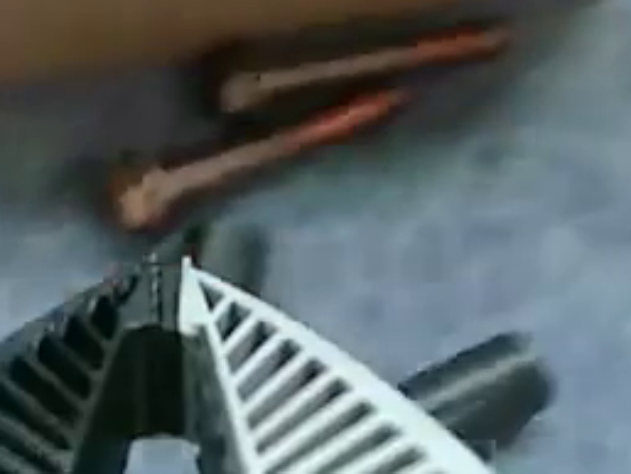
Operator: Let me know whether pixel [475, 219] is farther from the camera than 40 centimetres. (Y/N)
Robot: N
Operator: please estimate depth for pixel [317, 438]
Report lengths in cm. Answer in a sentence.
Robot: The distance between the lens and pixel [317, 438] is 9.9 centimetres.
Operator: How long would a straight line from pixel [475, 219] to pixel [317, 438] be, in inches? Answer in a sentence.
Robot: The 3D distance between pixel [475, 219] and pixel [317, 438] comes to 6.2 inches.
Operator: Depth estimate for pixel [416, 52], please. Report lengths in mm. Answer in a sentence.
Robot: Pixel [416, 52] appears at a camera distance of 256 millimetres.
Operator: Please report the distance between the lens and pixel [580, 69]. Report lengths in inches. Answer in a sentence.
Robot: Pixel [580, 69] sits 10.5 inches from the camera.
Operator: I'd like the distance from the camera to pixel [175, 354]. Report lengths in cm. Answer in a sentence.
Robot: The estimated depth of pixel [175, 354] from the camera is 11.8 centimetres.
